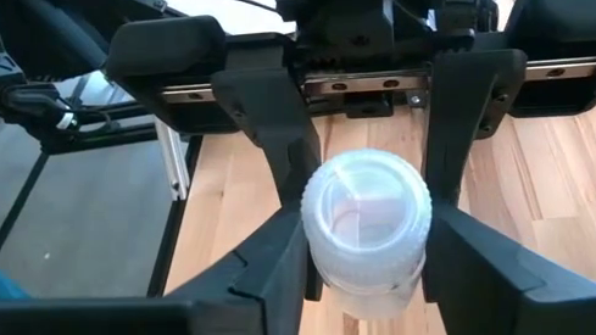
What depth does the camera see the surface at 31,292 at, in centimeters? Close to 165.8 centimeters.
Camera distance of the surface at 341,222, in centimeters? It's about 9.3 centimeters away.
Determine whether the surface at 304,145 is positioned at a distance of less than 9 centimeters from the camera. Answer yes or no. no
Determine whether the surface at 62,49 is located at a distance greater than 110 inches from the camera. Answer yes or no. no
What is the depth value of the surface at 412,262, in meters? Roughly 0.093 meters from the viewpoint.
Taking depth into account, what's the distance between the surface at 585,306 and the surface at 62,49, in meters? Around 1.633 meters, point to point.
